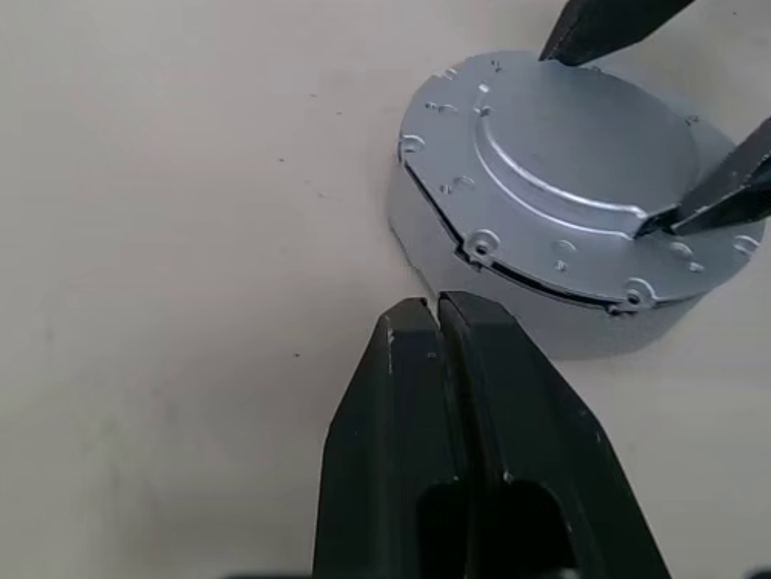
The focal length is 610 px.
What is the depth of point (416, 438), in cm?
6.3
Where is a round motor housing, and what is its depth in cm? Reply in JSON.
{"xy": [536, 168], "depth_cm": 14.4}
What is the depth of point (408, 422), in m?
0.07
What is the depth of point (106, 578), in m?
0.12
